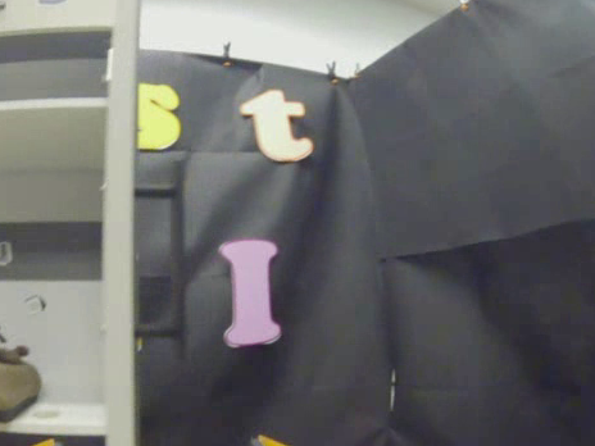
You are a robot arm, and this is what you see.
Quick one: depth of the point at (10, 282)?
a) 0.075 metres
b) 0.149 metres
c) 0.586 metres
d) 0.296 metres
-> c
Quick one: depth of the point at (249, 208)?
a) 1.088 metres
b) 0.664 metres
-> a
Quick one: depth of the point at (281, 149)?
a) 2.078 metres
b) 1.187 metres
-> b
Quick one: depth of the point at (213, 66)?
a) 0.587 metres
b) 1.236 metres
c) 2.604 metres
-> b
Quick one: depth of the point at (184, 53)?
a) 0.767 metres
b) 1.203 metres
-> b
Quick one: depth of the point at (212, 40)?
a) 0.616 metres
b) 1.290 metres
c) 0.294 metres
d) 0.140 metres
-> b
